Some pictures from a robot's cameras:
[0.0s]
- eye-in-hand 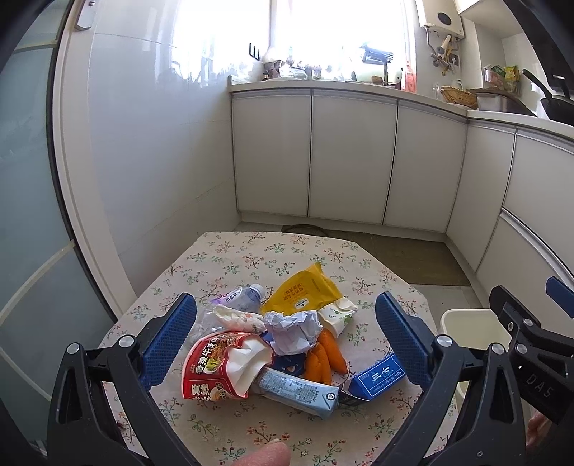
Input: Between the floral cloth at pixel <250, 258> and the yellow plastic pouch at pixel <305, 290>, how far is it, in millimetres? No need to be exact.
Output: ~205 millimetres
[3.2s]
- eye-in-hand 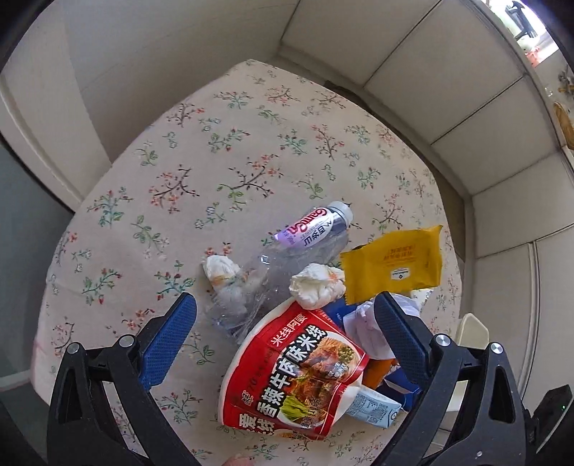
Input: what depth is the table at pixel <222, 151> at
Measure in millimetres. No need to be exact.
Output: ~241 millimetres
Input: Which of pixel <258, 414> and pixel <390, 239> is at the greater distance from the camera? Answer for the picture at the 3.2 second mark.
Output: pixel <390, 239>
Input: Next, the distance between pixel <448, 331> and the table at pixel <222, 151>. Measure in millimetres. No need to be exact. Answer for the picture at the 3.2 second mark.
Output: ~466 millimetres
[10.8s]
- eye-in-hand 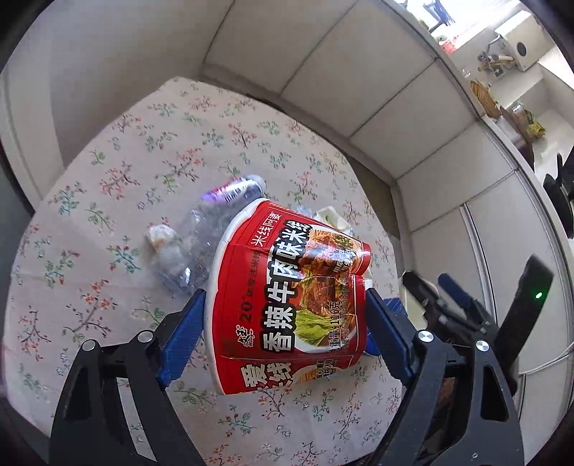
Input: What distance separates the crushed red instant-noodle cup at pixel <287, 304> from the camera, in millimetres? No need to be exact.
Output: ~100 millimetres
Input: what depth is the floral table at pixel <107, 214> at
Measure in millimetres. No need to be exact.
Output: ~190 millimetres
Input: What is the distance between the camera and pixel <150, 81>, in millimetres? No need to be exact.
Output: ~443 millimetres
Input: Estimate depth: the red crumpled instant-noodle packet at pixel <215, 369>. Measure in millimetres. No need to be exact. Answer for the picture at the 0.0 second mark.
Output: ~204 millimetres
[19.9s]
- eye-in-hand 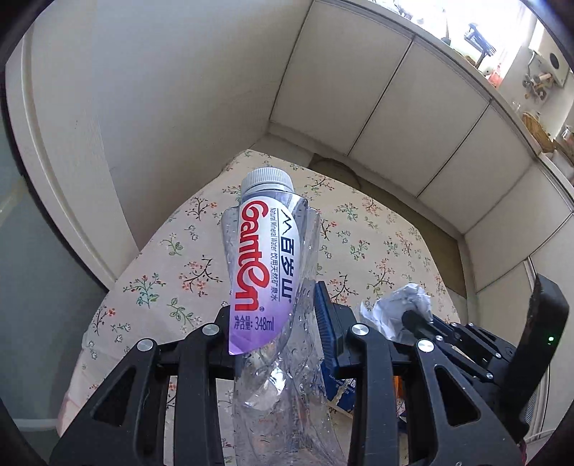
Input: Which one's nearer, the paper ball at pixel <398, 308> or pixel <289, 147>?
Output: the paper ball at pixel <398, 308>
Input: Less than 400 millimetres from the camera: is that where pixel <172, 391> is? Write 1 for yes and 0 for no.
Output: 1
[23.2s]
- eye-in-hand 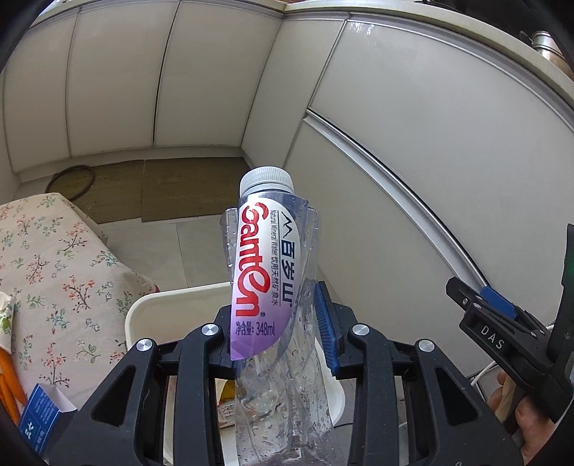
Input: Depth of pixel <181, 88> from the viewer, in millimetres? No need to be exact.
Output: ~627 millimetres
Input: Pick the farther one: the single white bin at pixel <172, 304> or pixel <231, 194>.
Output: pixel <231, 194>
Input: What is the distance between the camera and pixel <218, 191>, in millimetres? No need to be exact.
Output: ~818 millimetres
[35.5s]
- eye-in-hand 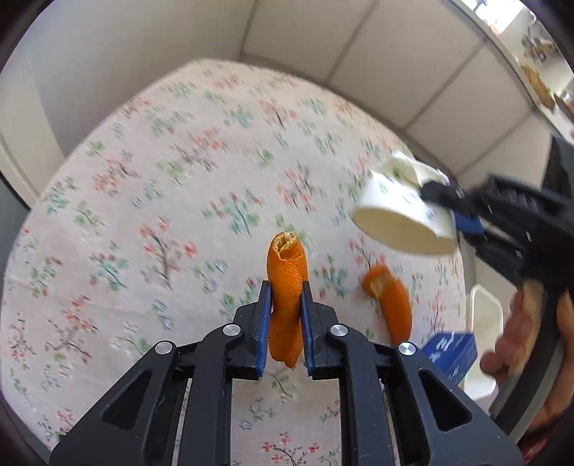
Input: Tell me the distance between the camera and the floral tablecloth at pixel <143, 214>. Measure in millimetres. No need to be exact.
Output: ~161 millimetres
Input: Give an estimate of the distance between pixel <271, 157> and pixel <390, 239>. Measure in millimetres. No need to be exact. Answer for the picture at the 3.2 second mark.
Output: ~166 millimetres
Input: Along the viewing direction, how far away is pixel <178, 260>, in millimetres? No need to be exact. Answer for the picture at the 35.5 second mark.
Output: ~159 millimetres
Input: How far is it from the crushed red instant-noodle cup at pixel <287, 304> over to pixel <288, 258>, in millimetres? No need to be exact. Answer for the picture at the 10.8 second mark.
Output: ~23 millimetres
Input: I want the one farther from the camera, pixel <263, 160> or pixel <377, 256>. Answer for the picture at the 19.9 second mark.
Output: pixel <263, 160>
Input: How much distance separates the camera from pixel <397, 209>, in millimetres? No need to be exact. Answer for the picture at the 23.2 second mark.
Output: ~370 millimetres
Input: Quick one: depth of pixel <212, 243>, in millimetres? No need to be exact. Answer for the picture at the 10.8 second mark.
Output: ~220 millimetres
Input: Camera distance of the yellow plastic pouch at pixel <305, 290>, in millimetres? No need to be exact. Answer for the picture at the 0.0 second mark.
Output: ~360 millimetres
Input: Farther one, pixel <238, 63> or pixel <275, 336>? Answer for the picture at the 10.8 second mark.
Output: pixel <238, 63>
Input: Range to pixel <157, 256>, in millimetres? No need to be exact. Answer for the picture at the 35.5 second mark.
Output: ~153 millimetres
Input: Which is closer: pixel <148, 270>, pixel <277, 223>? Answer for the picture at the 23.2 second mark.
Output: pixel <277, 223>
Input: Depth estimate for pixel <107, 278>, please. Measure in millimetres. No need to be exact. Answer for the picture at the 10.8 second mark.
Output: ~167 millimetres
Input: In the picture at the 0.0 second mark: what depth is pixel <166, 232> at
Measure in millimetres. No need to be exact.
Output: ~669 millimetres
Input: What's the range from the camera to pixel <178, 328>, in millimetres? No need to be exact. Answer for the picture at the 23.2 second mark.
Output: ~267 millimetres
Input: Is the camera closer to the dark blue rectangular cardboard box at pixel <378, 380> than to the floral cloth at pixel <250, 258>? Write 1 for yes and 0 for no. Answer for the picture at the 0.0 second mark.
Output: 1
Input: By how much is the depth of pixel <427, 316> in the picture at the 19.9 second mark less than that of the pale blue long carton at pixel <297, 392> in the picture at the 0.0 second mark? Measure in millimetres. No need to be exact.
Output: 41 millimetres
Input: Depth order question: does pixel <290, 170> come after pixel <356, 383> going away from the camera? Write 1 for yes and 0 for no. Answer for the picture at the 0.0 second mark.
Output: 1
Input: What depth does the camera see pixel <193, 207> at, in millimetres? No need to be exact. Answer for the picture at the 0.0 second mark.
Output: ~812 millimetres
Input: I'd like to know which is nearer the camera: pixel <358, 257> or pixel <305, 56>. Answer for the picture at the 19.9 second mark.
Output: pixel <358, 257>
